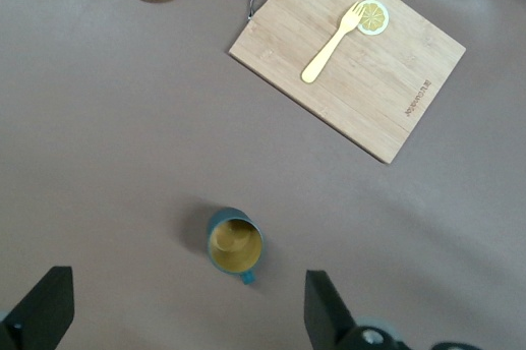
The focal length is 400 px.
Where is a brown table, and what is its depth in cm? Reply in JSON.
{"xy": [40, 149], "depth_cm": 64.2}
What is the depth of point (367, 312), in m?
0.67
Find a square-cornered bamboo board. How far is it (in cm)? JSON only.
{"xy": [364, 76], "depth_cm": 65.4}
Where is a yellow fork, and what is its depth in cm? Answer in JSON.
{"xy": [331, 46], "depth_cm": 64.4}
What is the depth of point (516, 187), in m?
0.69
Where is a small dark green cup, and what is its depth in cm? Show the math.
Location: (234, 244)
Edges: (209, 234), (261, 254)
Span in the image = √((261 − 209)² + (254 − 234)²) = 56 px
Physical span ≈ 9.1 cm
Distance from the camera = focal length × physical span ÷ span in the image = 400 × 9.1 ÷ 56 = 65.0 cm
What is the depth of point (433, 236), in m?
0.68
